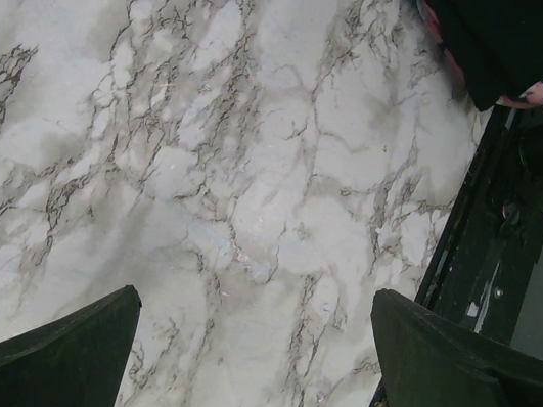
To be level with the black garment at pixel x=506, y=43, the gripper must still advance 34 centimeters.
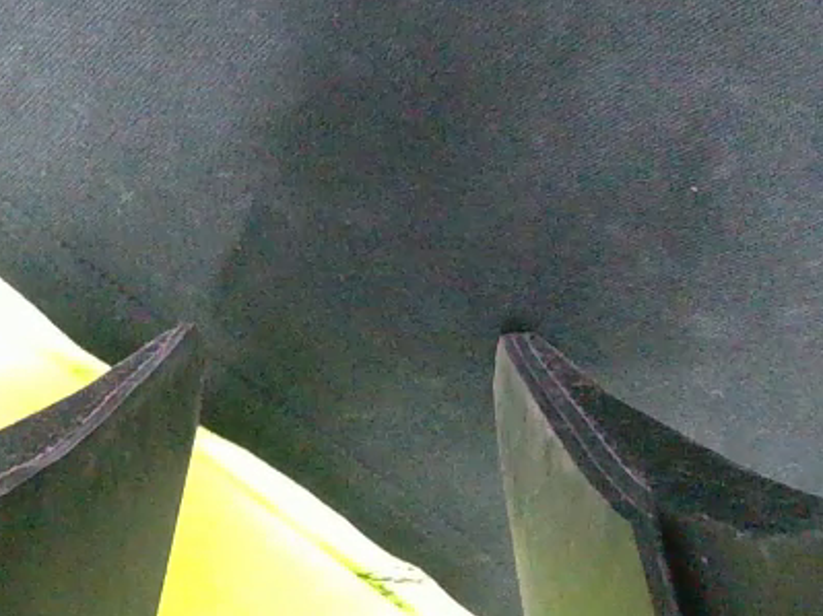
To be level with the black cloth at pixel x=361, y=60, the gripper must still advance 2 centimeters.
